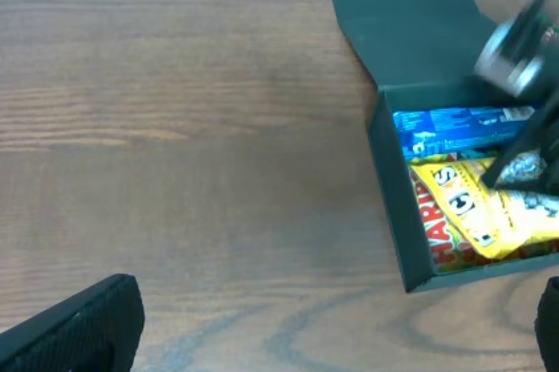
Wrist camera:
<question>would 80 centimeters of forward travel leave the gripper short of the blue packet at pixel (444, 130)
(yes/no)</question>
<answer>No.</answer>
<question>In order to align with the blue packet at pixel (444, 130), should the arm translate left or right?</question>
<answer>I'm going with right.</answer>
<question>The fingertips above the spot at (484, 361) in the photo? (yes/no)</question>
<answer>Yes.</answer>
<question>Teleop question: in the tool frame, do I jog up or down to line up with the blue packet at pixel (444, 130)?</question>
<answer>Move down.</answer>
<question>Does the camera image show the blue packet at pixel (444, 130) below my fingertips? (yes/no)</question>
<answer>No.</answer>
